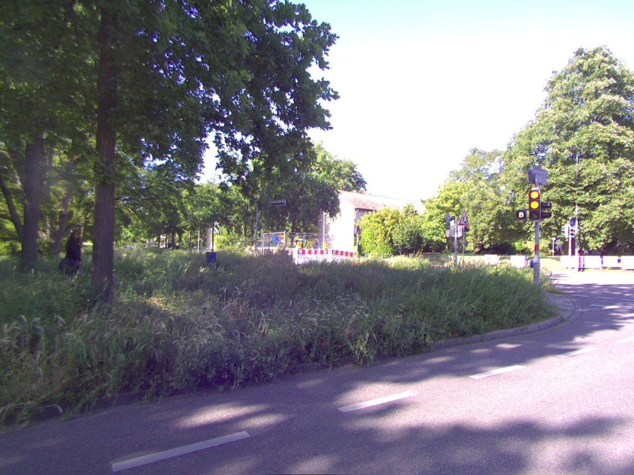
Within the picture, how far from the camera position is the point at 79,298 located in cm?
529

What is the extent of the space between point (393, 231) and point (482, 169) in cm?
1691

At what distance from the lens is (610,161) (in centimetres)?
2738

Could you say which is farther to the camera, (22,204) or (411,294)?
(22,204)

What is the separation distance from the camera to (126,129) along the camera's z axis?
17.5 ft

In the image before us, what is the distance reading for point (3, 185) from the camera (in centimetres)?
1849

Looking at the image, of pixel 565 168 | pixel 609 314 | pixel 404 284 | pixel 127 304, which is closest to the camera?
pixel 127 304

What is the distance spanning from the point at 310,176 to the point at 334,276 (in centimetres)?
2458

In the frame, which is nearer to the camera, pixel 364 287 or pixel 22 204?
pixel 364 287

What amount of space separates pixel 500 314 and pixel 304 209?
25.1m

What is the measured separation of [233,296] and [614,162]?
3074 centimetres

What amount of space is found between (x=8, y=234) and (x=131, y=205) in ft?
35.5

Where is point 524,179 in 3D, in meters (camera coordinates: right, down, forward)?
(5.76, -1.55, 10.92)

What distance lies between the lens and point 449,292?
7438 millimetres

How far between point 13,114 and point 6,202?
14.8 m

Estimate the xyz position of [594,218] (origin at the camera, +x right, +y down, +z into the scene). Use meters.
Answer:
(19.05, -1.26, 27.12)

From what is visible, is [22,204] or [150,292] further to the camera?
[22,204]

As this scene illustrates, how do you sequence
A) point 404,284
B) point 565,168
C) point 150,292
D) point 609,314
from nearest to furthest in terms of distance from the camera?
point 150,292, point 404,284, point 609,314, point 565,168

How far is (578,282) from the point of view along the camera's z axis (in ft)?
55.4

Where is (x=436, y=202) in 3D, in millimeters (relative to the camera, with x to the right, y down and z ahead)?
(12422, -3514, 41005)

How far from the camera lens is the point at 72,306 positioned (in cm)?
526

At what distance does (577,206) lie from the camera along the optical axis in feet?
94.6

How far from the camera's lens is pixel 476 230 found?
35.0 m
